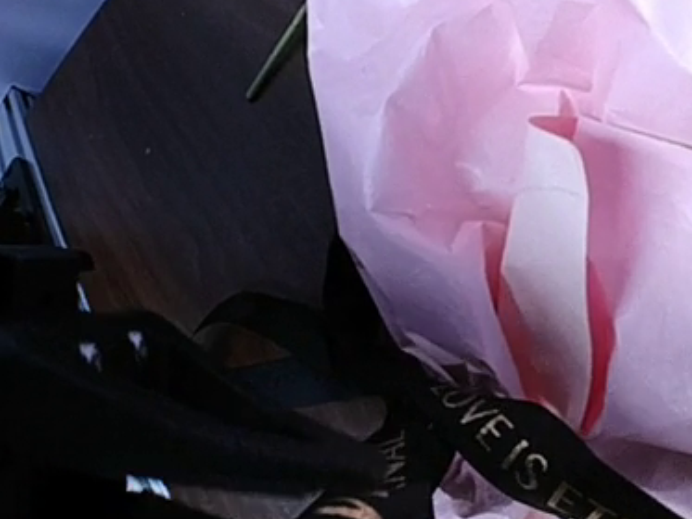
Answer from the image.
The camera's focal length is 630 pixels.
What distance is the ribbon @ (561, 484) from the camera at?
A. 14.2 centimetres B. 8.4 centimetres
A. 14.2 centimetres
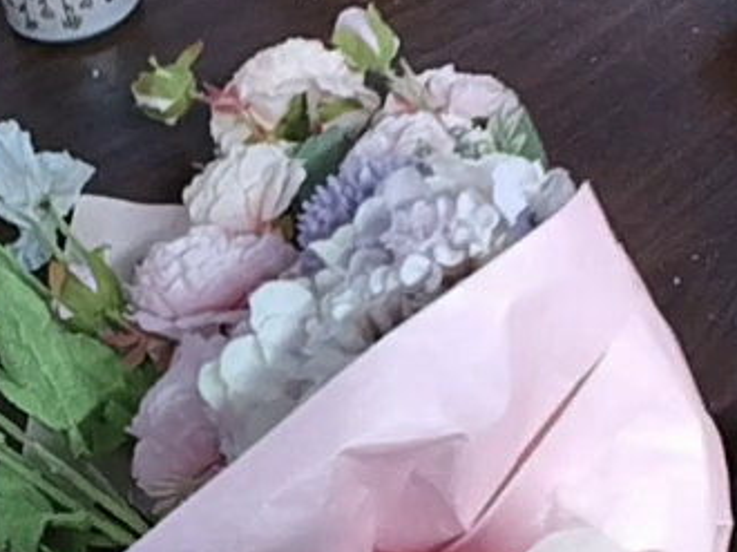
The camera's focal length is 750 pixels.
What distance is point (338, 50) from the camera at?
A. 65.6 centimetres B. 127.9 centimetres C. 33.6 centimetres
C. 33.6 centimetres
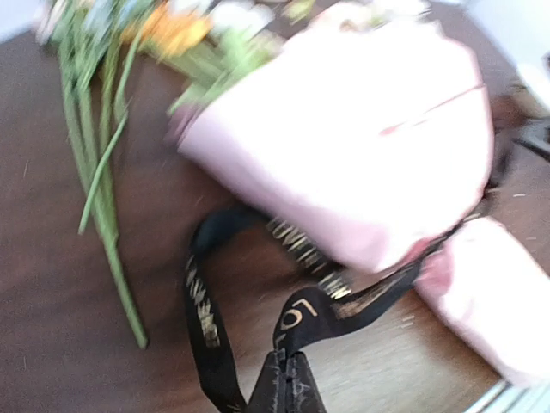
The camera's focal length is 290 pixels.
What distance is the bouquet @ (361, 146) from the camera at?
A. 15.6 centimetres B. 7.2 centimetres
A. 15.6 centimetres
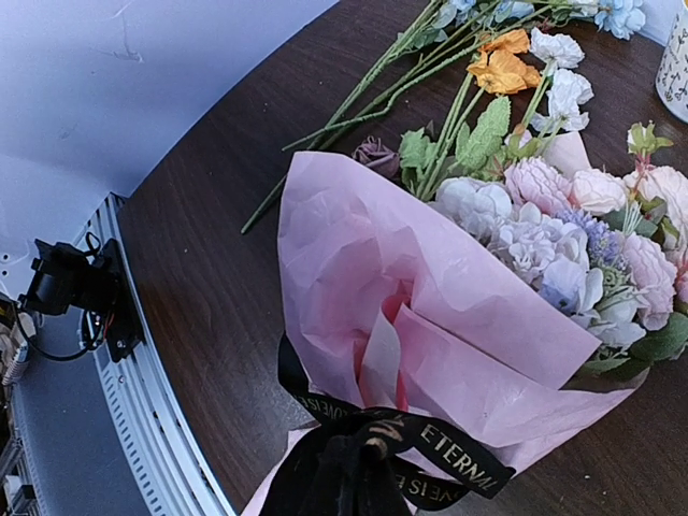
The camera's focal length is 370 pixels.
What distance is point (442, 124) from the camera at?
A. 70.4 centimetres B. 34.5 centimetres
B. 34.5 centimetres
